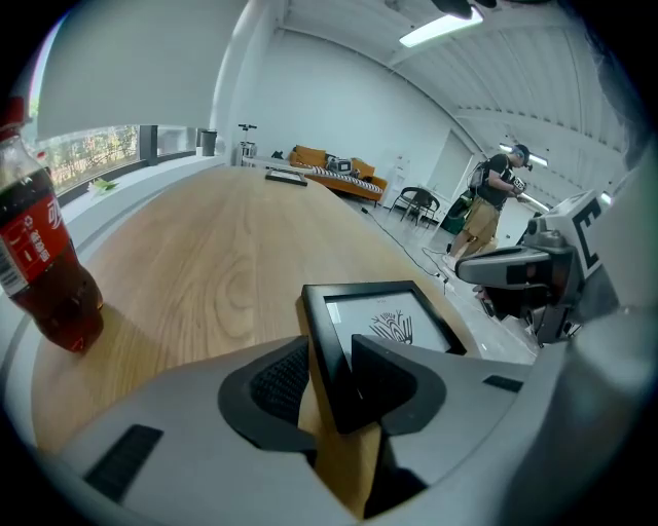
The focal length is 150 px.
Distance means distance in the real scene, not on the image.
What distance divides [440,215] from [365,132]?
9.758 ft

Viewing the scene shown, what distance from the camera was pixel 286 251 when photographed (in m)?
0.198

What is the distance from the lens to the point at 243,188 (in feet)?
1.198

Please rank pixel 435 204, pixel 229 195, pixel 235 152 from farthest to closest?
pixel 435 204, pixel 235 152, pixel 229 195

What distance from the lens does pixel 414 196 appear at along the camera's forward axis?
2.632 metres

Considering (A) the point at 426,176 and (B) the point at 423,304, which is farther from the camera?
(A) the point at 426,176

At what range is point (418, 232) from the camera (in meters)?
2.602

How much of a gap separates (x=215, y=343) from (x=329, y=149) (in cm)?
338.5

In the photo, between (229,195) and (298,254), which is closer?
(298,254)

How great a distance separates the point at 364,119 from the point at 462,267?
3.576m

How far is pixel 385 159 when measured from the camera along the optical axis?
2.966 metres

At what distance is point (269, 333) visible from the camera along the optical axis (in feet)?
0.356

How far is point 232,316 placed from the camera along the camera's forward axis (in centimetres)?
10.9

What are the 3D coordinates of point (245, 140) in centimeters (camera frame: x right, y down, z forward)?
(-117.1, -169.5, 172.6)

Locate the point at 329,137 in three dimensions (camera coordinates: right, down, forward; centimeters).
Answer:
(3.1, -232.8, 250.2)

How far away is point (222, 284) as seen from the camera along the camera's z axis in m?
0.129

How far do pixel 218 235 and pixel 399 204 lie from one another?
4.370 m

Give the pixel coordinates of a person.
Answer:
(494, 195)
